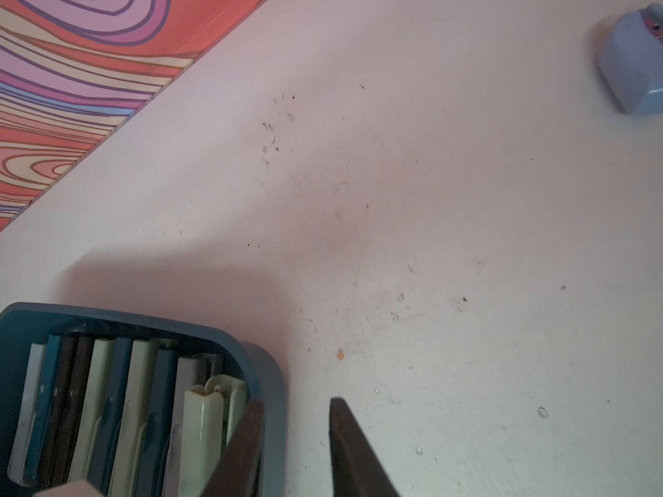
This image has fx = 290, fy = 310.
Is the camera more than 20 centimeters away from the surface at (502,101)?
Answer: Yes
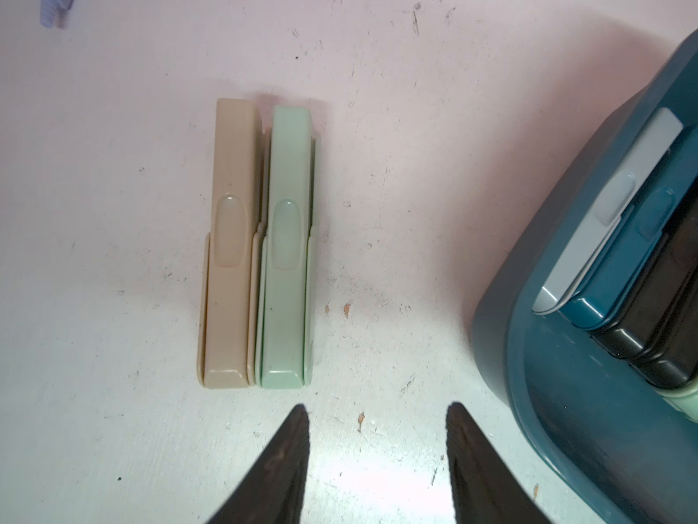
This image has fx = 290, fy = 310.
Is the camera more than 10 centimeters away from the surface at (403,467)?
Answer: Yes
